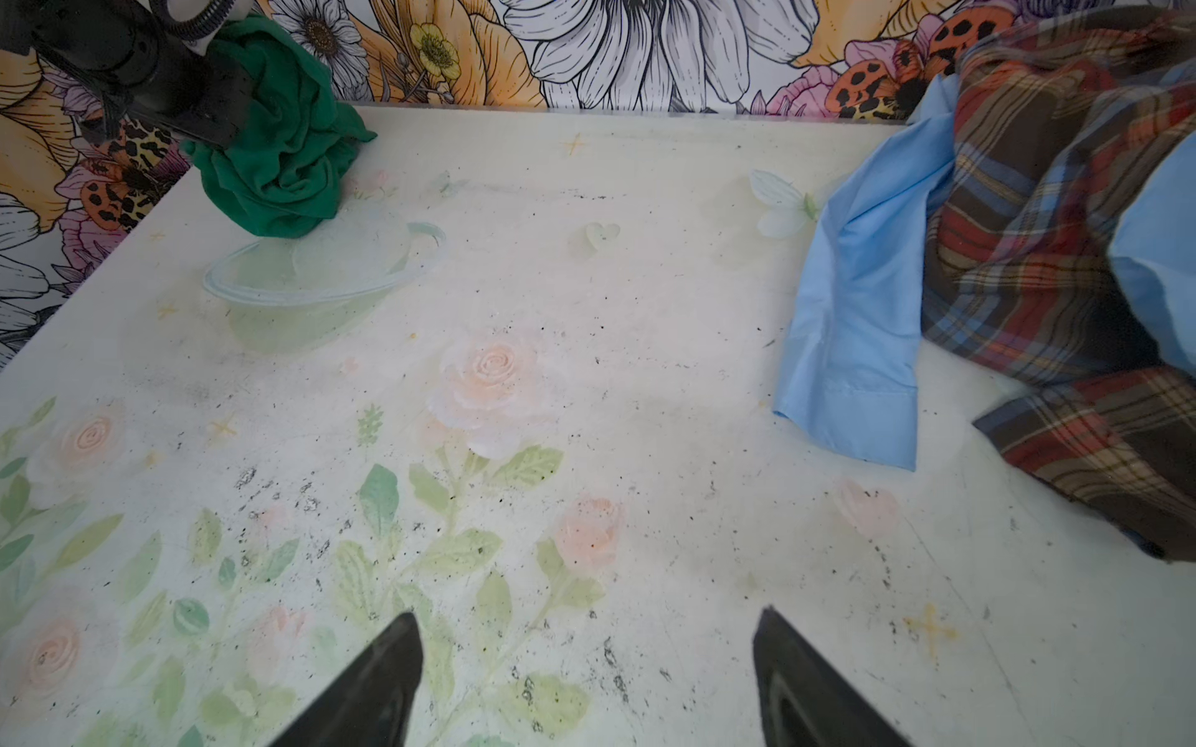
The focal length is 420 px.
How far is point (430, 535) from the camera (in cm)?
29.8
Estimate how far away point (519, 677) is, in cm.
25.3
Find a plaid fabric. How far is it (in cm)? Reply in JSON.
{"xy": [1077, 89], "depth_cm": 25.0}
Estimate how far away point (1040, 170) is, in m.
0.252
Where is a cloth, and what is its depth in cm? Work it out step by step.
Position in the image: (271, 180)
Edge pixels: (210, 198), (325, 68)
Apparent size = sqrt((325 - 210)**2 + (198 - 68)**2) = 174 px
Actual size ~ 17.0 cm
Depth = focal length * actual size / apparent size = 420 * 17.0 / 174 = 41.0 cm
